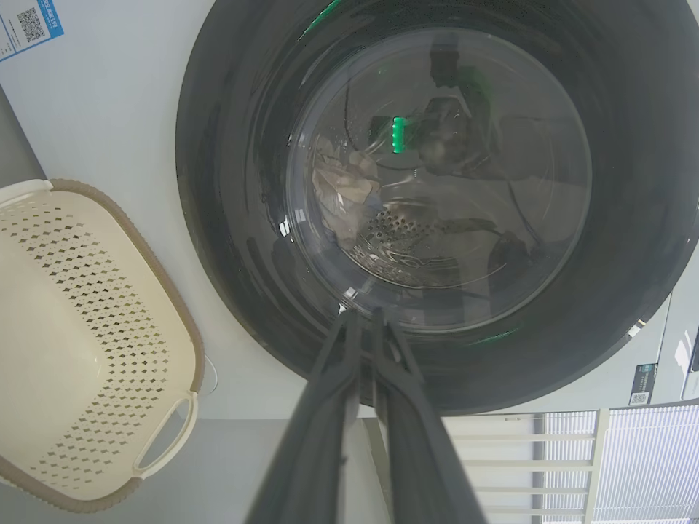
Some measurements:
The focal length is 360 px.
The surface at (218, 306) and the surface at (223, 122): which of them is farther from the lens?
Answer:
the surface at (218, 306)
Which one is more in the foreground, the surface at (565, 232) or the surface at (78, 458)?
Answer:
the surface at (565, 232)
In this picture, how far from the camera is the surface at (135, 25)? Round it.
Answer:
37 cm
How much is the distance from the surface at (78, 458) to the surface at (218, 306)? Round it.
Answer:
23 cm
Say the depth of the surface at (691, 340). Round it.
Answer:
37 cm
